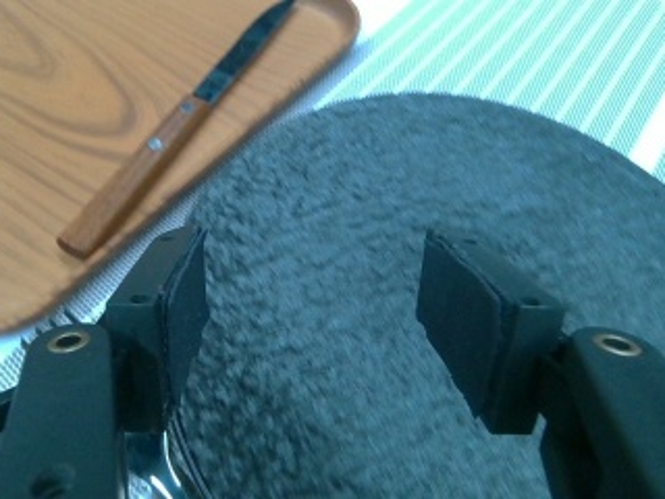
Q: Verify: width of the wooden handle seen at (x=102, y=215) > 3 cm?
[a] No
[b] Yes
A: a
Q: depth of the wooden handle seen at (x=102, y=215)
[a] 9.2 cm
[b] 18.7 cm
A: b
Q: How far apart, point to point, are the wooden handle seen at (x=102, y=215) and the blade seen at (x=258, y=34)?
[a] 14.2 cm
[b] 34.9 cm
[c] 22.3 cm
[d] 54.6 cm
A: a
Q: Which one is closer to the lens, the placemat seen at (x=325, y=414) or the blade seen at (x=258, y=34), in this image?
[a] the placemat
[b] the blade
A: a
